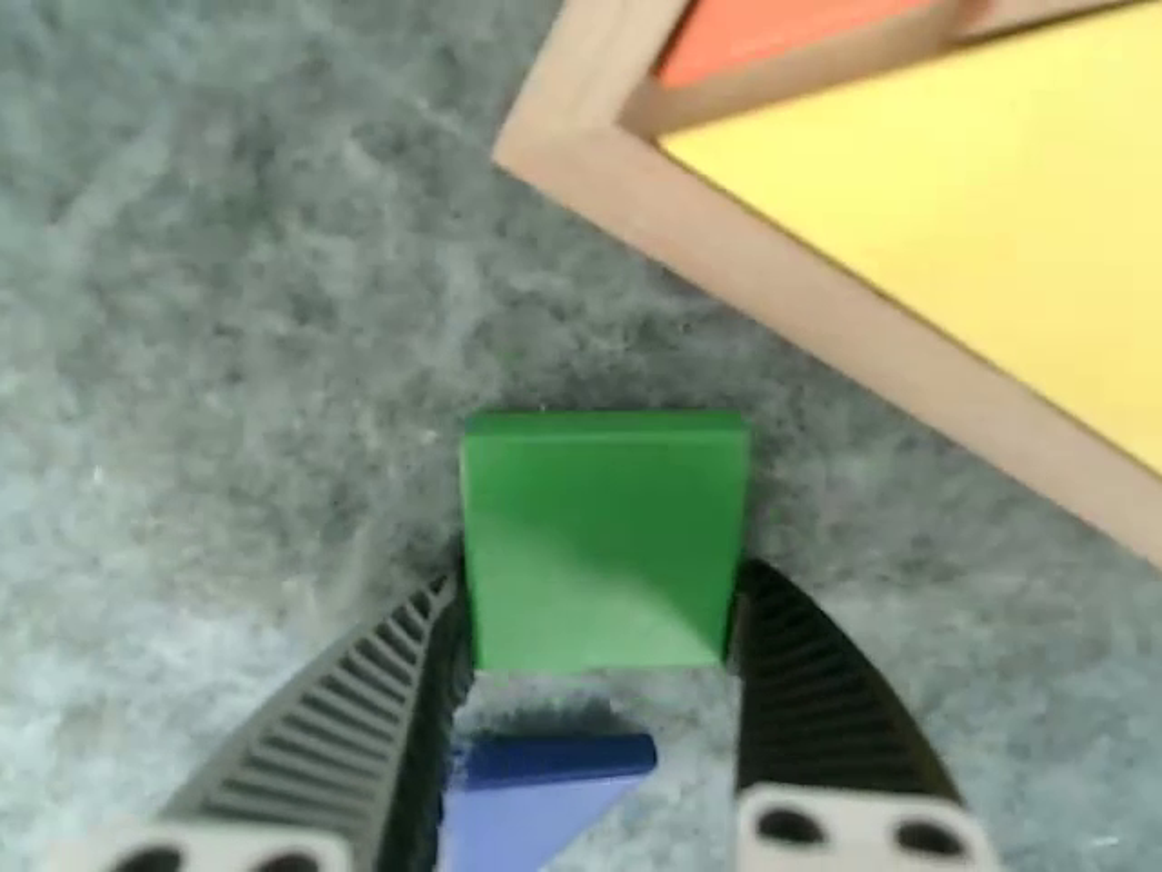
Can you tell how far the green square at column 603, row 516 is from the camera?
0.106 metres
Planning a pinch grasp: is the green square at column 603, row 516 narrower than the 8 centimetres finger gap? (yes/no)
yes
